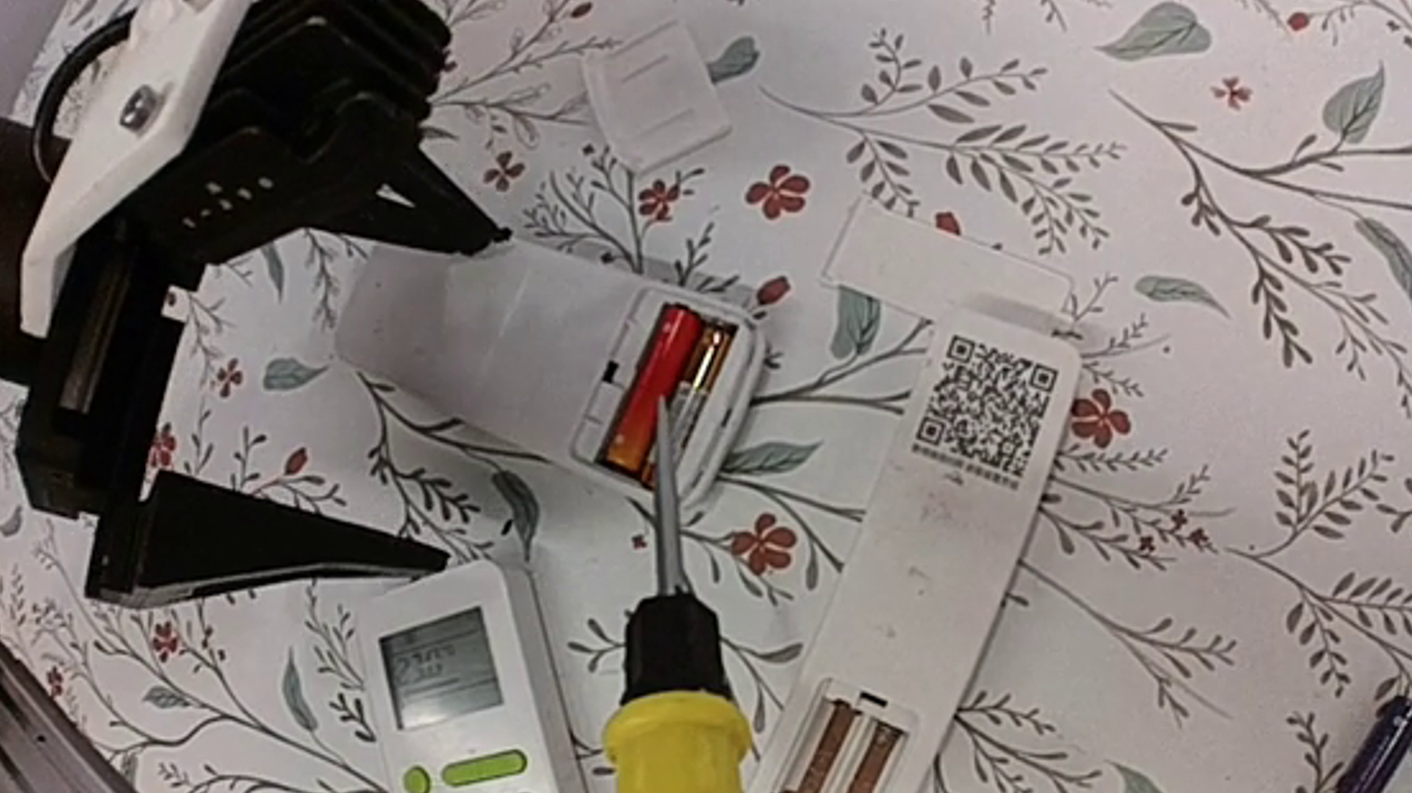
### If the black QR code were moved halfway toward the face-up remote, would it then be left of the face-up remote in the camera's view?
no

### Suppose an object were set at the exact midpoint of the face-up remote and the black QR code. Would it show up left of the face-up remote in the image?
no

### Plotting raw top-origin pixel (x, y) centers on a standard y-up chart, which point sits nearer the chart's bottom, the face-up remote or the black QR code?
the black QR code

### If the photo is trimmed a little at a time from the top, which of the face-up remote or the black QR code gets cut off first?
the black QR code

